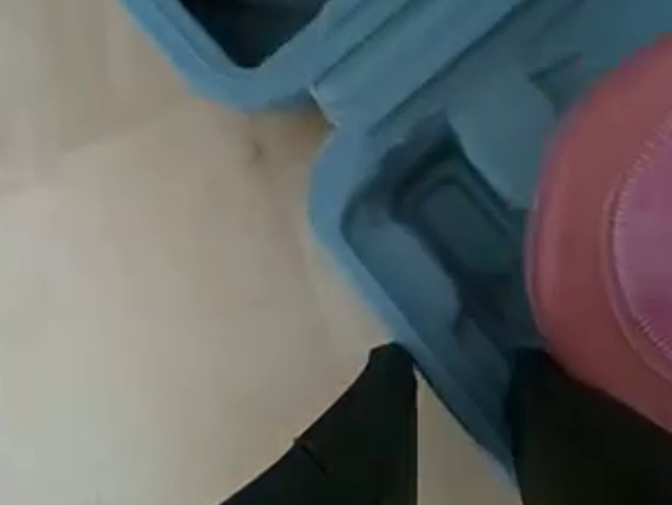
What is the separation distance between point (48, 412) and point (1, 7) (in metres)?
0.08

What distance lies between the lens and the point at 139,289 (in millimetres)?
143

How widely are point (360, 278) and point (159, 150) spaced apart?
59 mm

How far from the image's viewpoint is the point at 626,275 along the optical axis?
0.281 ft

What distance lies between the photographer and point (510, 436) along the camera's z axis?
101 millimetres

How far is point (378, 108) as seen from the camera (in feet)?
0.36

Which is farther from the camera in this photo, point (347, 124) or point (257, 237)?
point (257, 237)

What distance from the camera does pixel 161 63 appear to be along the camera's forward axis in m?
0.15

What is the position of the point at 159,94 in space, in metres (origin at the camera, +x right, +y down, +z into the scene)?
(-0.034, -0.031, 0.147)

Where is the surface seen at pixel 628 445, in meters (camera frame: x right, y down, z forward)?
(0.030, 0.020, 0.071)

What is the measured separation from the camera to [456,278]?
0.11m

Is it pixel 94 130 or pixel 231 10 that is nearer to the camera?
pixel 231 10

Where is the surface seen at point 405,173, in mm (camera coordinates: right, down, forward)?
(11, -13, 114)

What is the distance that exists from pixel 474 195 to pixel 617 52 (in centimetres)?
3.1

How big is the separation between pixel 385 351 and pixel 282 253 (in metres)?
0.04

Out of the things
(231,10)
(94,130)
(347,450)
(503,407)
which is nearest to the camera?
(347,450)

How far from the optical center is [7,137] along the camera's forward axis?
0.15m

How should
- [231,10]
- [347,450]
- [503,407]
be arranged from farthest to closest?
[231,10]
[503,407]
[347,450]

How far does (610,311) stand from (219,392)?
7.8 cm

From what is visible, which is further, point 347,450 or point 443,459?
point 443,459

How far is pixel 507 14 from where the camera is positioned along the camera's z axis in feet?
0.35

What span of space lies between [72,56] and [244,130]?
4.0 centimetres

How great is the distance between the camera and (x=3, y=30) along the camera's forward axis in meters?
0.15
